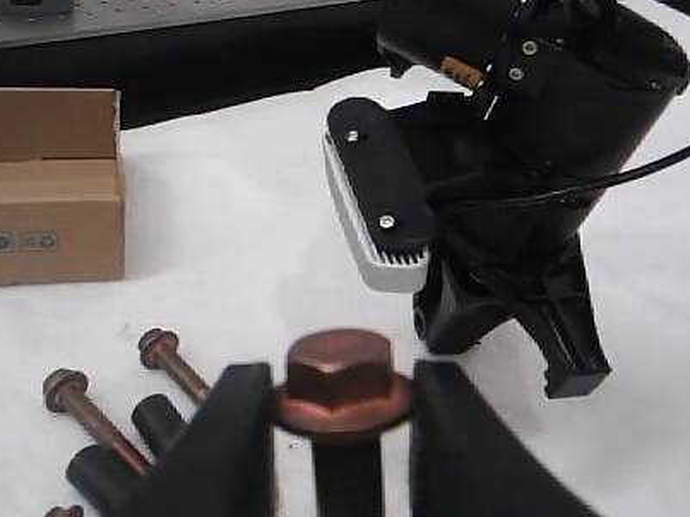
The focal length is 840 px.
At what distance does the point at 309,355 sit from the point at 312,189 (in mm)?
460

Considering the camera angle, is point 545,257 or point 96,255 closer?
point 545,257

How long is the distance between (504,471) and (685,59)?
241 millimetres

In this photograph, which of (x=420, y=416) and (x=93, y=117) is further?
(x=93, y=117)

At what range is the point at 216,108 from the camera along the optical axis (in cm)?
72.3

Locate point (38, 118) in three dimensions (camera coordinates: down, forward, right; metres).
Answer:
(-0.091, 0.543, -0.199)

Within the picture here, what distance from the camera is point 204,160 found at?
59.1 centimetres

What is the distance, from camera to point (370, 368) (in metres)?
0.11

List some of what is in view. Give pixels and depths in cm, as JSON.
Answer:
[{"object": "copper bolt", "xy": [341, 380], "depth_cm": 11.0}]

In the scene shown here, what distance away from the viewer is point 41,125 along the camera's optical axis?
54.6cm

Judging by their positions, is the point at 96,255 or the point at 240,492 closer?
the point at 240,492

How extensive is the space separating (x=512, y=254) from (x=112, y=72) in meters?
0.43

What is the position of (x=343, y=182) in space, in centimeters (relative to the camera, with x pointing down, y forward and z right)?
(-2.6, 29.2, -0.1)

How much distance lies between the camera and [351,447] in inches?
4.42

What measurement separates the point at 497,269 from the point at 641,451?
120 millimetres

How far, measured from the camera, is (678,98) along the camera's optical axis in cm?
78.4

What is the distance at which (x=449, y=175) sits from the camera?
0.31 metres

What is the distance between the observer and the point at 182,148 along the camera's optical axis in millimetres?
603
